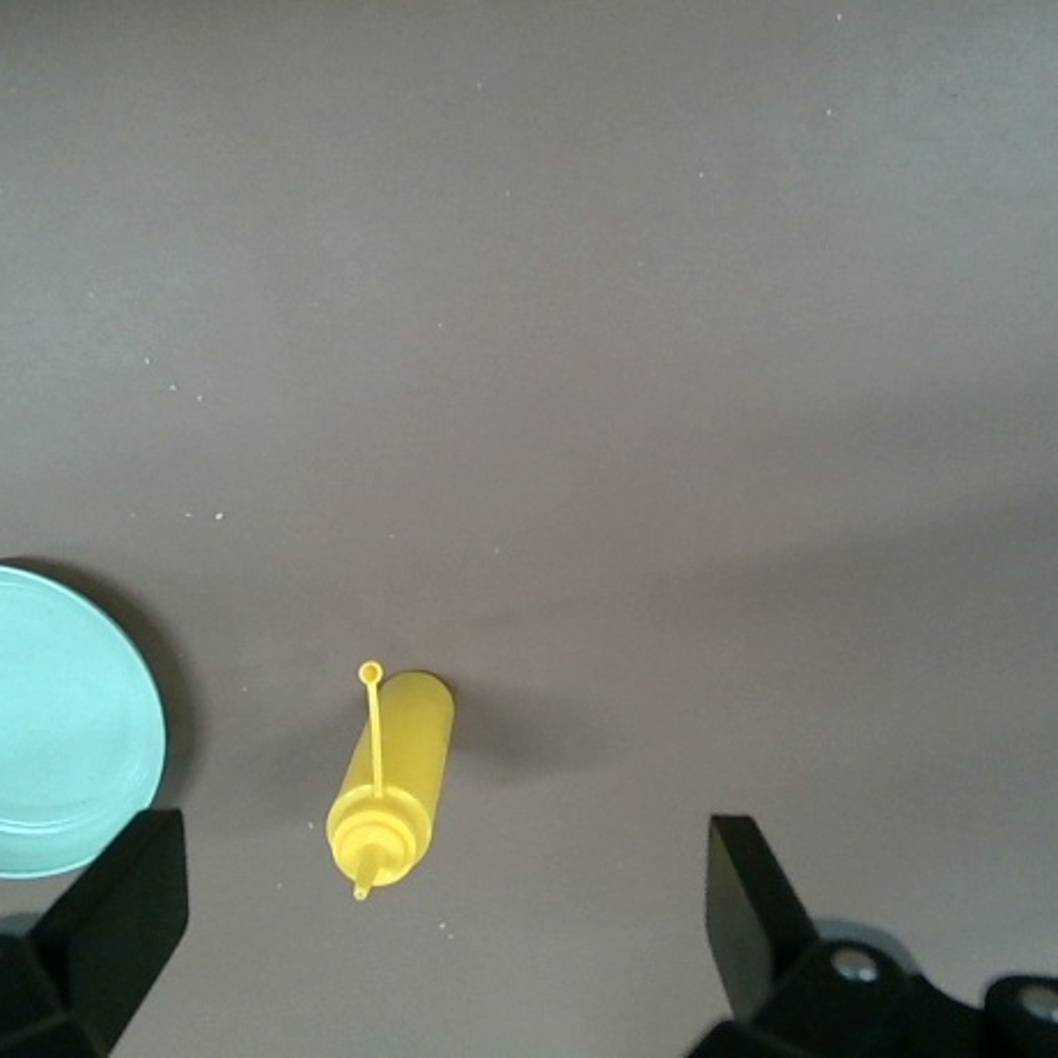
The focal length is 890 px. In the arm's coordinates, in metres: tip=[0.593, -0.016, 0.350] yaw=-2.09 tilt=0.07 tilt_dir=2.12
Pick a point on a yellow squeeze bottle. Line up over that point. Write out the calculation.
Yellow squeeze bottle: at (379, 822)
Spot straight below the gripper: (509, 508)
Gap right in the image ~ -0.053 m
Gap up in the image ~ -0.112 m
Image right, in the arm's axes = (cos(yaw), sin(yaw)) = (cos(-2.09), sin(-2.09)) = (-0.496, -0.868)
Image up, in the arm's axes = (-sin(yaw), cos(yaw)) = (0.868, -0.496)
Move = gap right * image right + gap up * image up = -0.053 * (-0.496, -0.868) + (-0.112) * (0.868, -0.496) = (-0.071, 0.102) m
New position = tip + move = (0.593, -0.016) + (-0.071, 0.102) = (0.522, 0.086) m
Distance to move = sqrt((-0.071)**2 + 0.102**2) = 0.124 m
Lined up already (within 0.02 m)? 0.124 >= 0.02, so no
